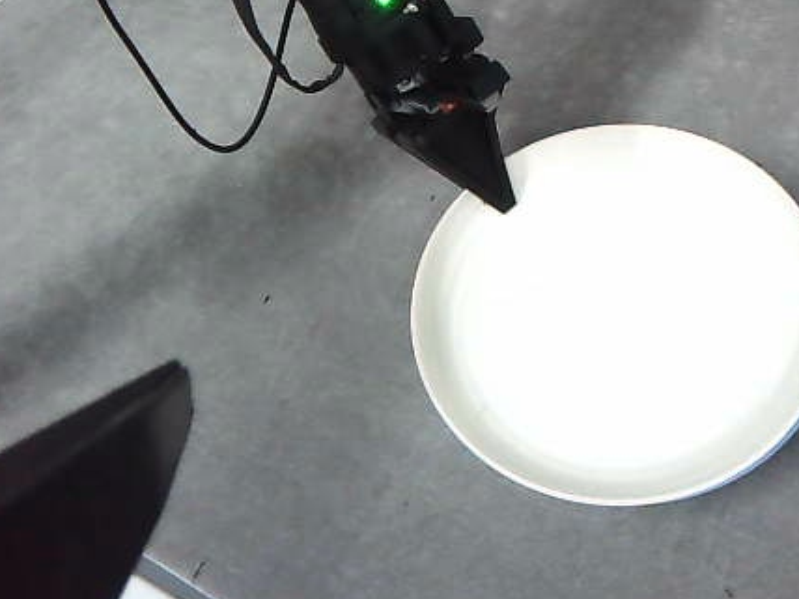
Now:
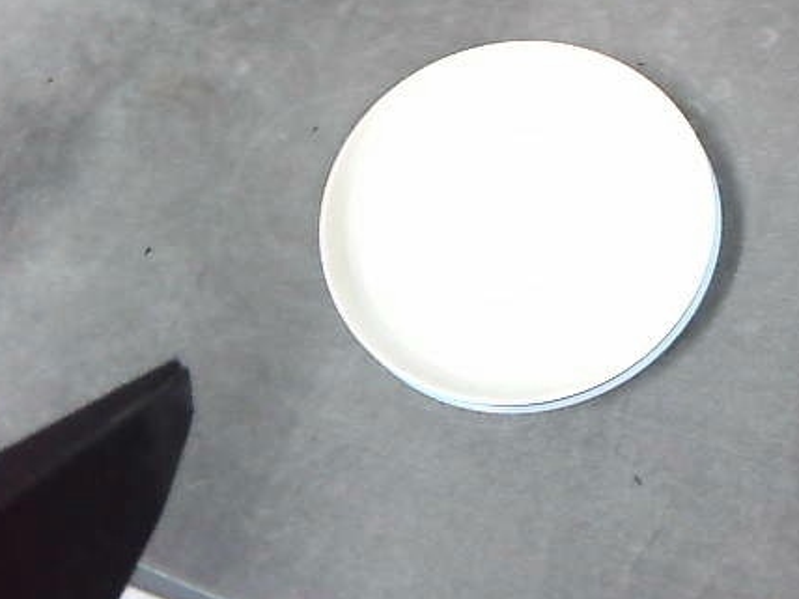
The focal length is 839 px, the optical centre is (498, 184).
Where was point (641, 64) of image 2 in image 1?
[759, 163]
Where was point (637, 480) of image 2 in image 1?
[728, 593]
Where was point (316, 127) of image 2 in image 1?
[433, 197]
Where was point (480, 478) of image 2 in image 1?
[567, 568]
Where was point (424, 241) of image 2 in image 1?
[529, 319]
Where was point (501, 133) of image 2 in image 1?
[613, 220]
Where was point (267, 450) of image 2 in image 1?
[359, 509]
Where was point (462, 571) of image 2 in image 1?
out of view
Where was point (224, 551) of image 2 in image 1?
out of view
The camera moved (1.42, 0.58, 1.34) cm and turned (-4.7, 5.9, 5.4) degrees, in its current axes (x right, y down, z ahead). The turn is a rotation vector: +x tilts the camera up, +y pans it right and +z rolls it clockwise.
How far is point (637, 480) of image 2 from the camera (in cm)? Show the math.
In image 1: (728, 593)
Lens distortion: small
Without the rotation = (728, 593) rotated by (4.7, -5.9, -5.4) degrees = (663, 485)
Shift in x = 663 - 637 = 26 px
Pixels from centre = 663 - 498 = 165 px
Depth = (focal length * move right - pixels from centre * move ahead) / shift = (839 * 1.42 - 165 * 1.34) / 26 = (1191.38 - 221.1) / 26 = 970.28 / 26 = 37.3 cm
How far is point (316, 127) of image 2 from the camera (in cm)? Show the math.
In image 1: (433, 197)
Lens distortion: small
Without the rotation = (433, 197) rotated by (4.7, -5.9, -5.4) degrees = (343, 138)
Shift in x = 343 - 316 = 27 px
Pixels from centre = 343 - 498 = -155 px
Depth = (focal length * move right - pixels from centre * move ahead) / shift = (839 * 1.42 - (-155) * 1.34) / 27 = (1191.38 - (-207.7)) / 27 = 1399.08 / 27 = 51.8 cm
